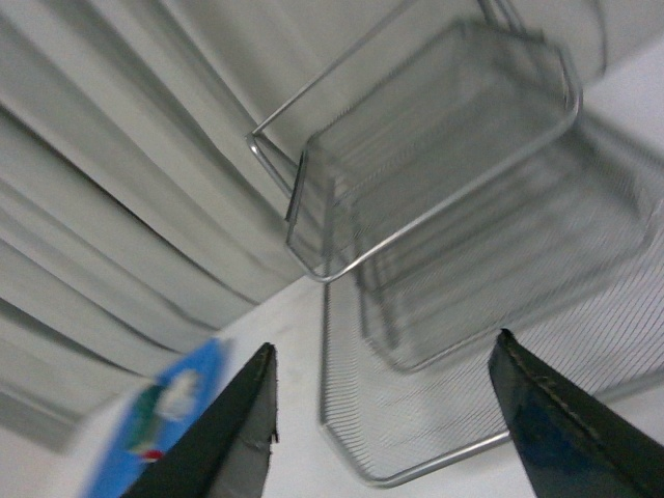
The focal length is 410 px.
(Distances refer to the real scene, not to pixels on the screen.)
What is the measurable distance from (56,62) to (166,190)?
0.682 ft

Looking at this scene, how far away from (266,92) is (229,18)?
9.8 cm

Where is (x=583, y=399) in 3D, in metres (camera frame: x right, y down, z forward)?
(0.045, 0.026, 0.073)

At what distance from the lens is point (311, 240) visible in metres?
0.427

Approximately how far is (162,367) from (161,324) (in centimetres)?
11.9

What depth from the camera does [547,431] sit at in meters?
0.076

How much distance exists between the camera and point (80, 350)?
2.717ft

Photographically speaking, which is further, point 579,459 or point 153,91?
point 153,91

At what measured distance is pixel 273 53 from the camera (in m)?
0.543

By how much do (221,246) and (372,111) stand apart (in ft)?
1.080

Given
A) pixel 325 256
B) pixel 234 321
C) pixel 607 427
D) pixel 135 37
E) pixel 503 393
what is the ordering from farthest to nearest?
1. pixel 234 321
2. pixel 135 37
3. pixel 325 256
4. pixel 503 393
5. pixel 607 427

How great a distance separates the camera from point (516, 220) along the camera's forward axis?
502 mm

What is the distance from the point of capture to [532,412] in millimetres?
80

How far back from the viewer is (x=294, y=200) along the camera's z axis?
18.52 inches

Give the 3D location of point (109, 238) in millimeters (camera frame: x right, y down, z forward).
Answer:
(-366, -26, 673)

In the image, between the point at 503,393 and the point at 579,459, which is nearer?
the point at 579,459

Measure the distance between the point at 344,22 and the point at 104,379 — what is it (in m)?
0.833

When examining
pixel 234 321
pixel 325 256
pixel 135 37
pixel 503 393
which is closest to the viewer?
pixel 503 393

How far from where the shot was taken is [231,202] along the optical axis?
0.641 meters

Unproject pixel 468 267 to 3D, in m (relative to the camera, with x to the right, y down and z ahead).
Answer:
(0.164, 0.016, 0.498)

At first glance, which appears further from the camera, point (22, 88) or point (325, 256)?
point (22, 88)

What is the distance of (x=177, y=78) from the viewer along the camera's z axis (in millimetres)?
524

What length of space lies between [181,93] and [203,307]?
40.1 cm
